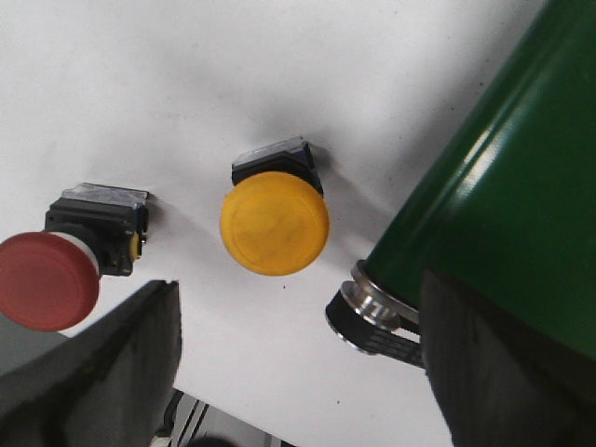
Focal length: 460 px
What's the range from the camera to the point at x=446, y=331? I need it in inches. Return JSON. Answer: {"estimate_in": 4.2}
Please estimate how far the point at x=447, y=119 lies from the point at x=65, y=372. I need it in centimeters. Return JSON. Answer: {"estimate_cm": 19.7}
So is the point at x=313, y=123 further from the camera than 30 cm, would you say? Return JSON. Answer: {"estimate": false}
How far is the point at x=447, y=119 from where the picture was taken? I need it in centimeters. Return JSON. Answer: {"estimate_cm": 22.2}
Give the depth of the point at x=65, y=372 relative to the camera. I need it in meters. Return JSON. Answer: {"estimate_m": 0.070}
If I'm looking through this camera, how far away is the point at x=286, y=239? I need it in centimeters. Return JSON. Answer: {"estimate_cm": 15.8}
